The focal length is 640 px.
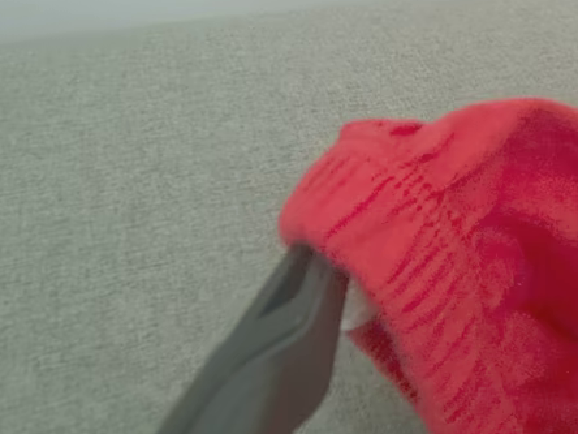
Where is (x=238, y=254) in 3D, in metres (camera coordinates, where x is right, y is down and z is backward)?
(-0.013, 0.011, -0.189)

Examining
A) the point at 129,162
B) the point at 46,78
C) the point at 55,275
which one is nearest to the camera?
the point at 55,275

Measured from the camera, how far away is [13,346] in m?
0.18

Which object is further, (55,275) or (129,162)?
(129,162)

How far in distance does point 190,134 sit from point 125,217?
0.130 ft

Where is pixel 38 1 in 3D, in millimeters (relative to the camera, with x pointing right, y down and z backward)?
(-155, -137, -446)

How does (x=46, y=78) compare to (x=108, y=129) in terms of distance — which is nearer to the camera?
(x=108, y=129)

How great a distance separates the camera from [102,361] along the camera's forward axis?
0.17 metres

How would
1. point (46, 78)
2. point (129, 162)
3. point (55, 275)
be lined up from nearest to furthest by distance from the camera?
point (55, 275)
point (129, 162)
point (46, 78)

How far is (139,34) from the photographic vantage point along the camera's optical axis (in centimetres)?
28.5

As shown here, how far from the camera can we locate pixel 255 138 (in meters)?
0.22

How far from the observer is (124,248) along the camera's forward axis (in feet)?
0.64

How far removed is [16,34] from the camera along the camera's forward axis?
458mm

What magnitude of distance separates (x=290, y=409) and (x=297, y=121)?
0.16 meters

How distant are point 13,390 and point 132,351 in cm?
2.7

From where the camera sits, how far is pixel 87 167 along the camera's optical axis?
22.0 cm

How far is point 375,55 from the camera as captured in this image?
261 millimetres

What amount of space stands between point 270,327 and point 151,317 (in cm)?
9.8

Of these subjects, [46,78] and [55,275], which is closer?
[55,275]

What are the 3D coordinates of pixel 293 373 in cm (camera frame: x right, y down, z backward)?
(0.1, 2.0, -8.3)

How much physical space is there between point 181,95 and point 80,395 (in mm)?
120

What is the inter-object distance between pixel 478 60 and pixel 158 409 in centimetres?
18.1

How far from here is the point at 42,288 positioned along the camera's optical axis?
0.615 ft
